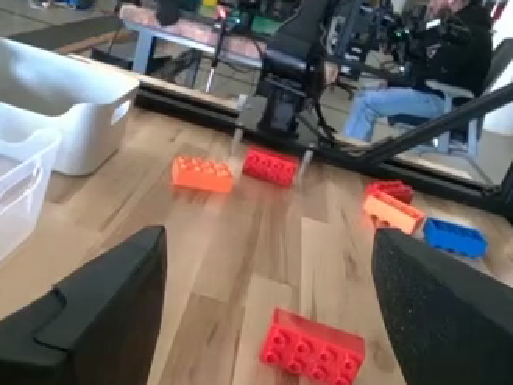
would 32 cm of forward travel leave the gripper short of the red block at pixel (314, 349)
No
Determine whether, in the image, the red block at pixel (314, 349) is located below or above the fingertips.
The red block at pixel (314, 349) appears below the fingertips in the image.
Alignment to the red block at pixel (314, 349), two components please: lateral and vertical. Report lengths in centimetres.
Needs 4.2 cm to the right and 16.7 cm down to point at the red block at pixel (314, 349).
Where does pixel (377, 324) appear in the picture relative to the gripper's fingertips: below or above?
Pixel (377, 324) appears below the gripper's fingertips in the picture.
